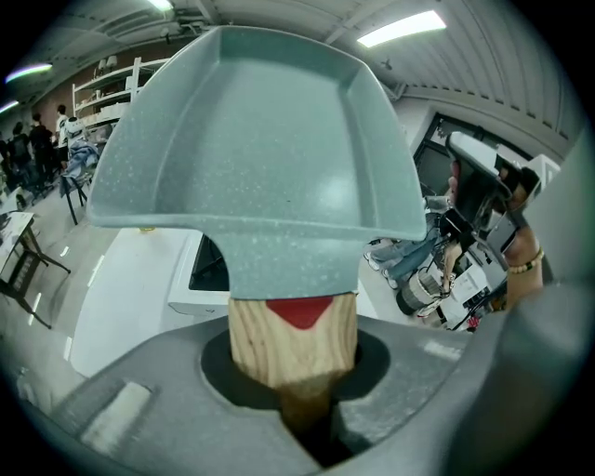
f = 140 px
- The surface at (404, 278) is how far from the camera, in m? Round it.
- Close to 1.63 meters.
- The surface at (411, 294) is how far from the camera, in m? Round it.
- Close to 1.15 meters.
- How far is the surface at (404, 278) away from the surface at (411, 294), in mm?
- I get 592 millimeters.
